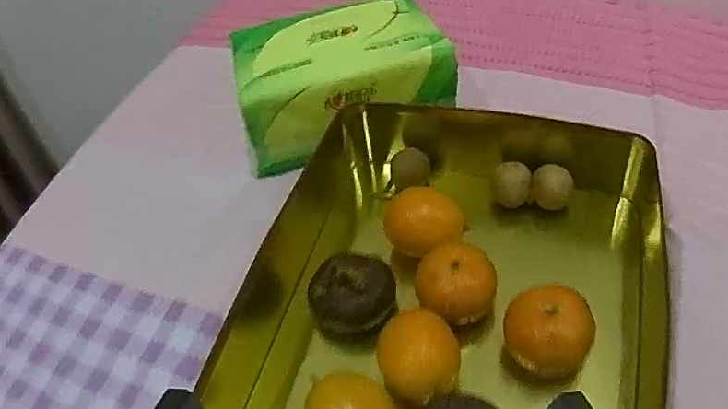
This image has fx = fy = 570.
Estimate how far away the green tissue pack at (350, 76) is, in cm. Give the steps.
Physical size ≈ 13.3 cm
Edges: (238, 107), (454, 49)
Size in the image = sqrt((454 - 238)^2 + (107 - 49)^2) = 224 px
Depth = focal length * physical size / size in the image = 570 * 13.3 / 224 = 33.8 cm
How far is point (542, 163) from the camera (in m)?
0.309
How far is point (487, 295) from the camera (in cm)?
25.7
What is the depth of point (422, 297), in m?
0.263
